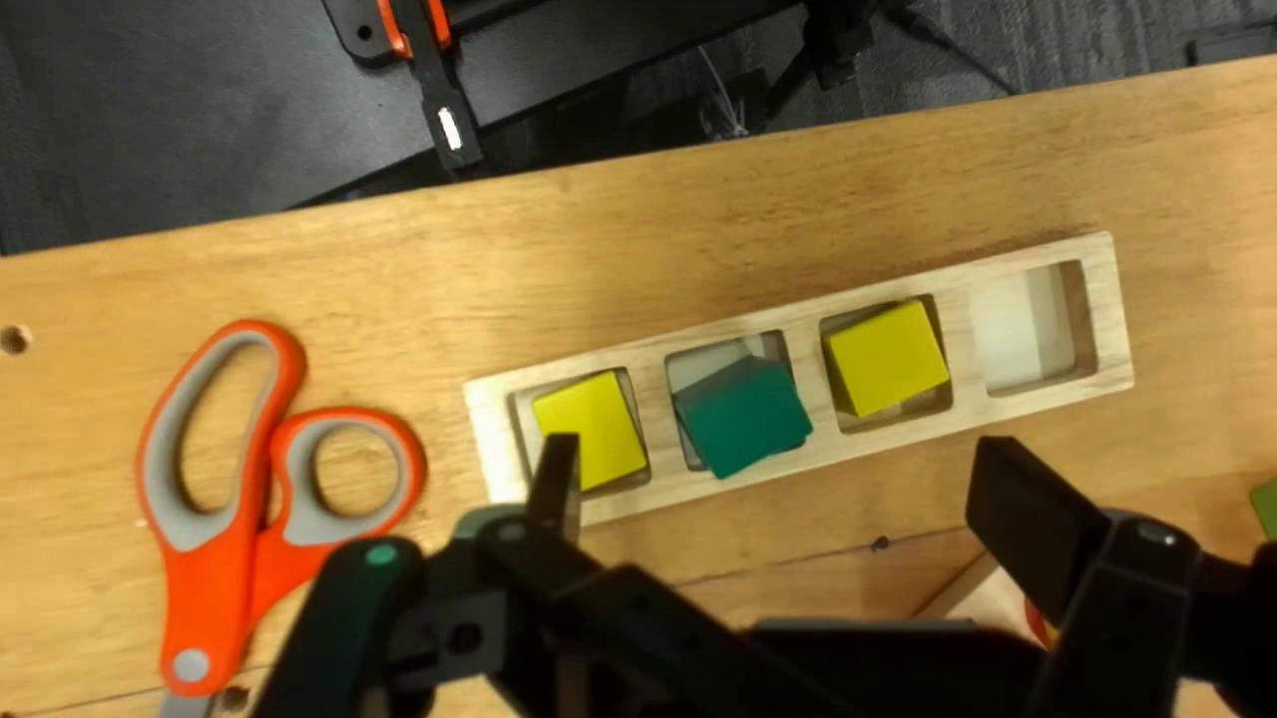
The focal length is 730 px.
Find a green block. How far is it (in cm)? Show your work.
Location: (742, 415)
Edges: (691, 441), (796, 389)
Apparent size = √((796 − 691)² + (441 − 389)²) = 117 px
Actual size ≈ 3.4 cm
Depth = focal length × actual size / apparent size = 730 × 3.4 / 117 = 21.2 cm
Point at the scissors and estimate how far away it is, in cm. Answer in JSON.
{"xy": [236, 564], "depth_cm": 22.6}
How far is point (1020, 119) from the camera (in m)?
0.248
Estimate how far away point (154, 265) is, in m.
0.227
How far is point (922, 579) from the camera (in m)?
0.255
